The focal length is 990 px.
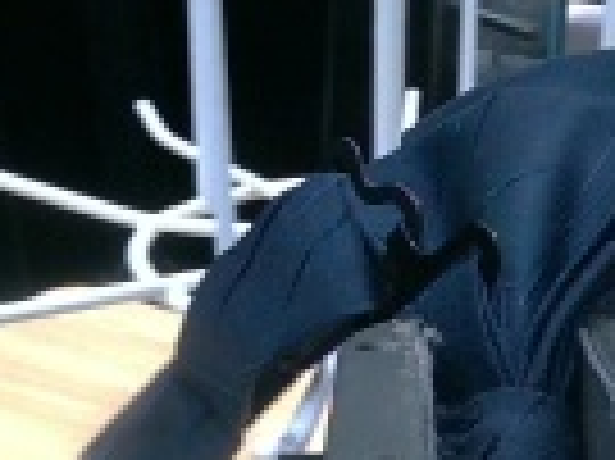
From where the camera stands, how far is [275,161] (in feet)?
4.888

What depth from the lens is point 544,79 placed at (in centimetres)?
13.1

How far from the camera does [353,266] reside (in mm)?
123

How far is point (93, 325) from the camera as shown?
630mm

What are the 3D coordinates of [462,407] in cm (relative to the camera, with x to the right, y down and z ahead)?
(1.7, 1.9, 10.4)

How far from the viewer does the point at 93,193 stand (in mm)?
1571

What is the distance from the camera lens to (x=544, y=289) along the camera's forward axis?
110mm

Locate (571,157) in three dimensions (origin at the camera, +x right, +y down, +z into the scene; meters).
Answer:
(0.032, -0.009, 0.119)

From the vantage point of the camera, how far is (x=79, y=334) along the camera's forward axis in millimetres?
617

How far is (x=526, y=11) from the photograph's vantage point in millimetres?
1617

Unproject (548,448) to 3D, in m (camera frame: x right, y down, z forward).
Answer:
(0.024, 0.021, 0.094)

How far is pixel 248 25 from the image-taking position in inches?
56.57
